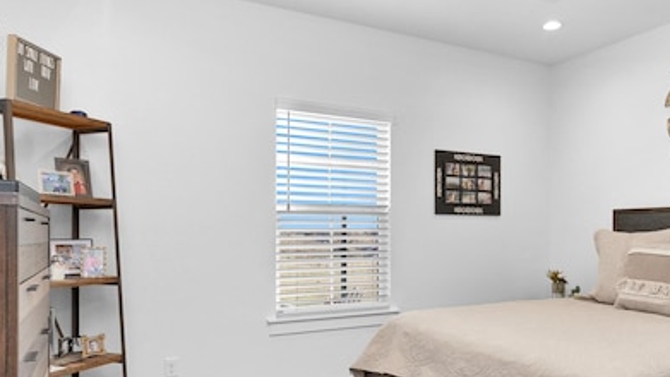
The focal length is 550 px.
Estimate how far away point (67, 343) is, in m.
2.877
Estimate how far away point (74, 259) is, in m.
2.840
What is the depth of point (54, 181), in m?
2.775
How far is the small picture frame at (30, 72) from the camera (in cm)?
265.4
